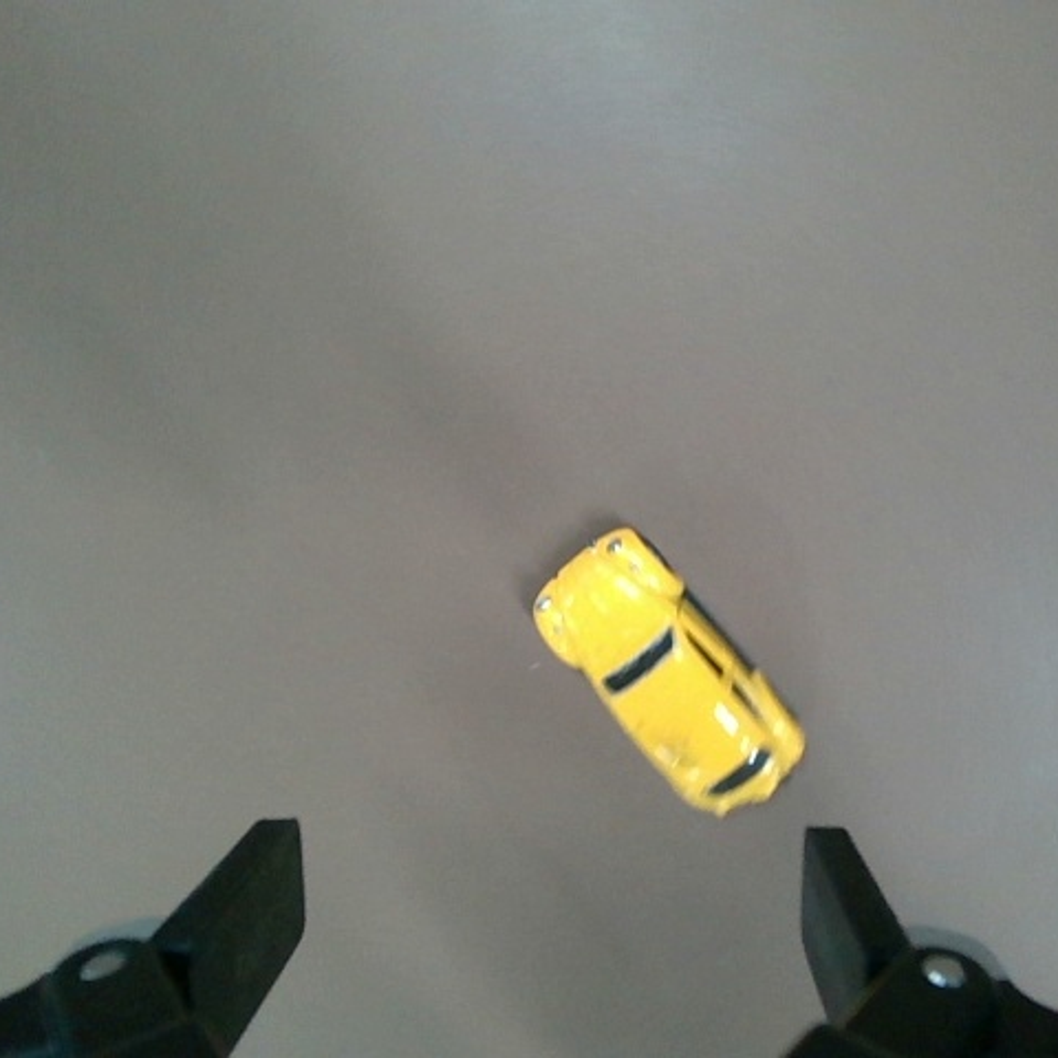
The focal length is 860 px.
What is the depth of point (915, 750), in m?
0.30
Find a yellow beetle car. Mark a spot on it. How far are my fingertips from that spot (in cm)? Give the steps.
Where the fingertips would meet: at (559, 843), depth: about 16.4 cm
Yellow beetle car: at (618, 616), depth: about 27.3 cm
Ahead = object depth - fingertip depth = 27.3 - 16.4 = 10.9 cm
Right of the fingertips: about 1.2 cm
Down from the fingertips: about -3.3 cm
Distance = sqrt(ahead^2 + right^2 + down^2) = sqrt(10.9^2 + 1.2^2 + (-3.3)^2) = 11.5 cm
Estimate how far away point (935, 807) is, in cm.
30.6
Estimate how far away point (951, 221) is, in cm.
27.1
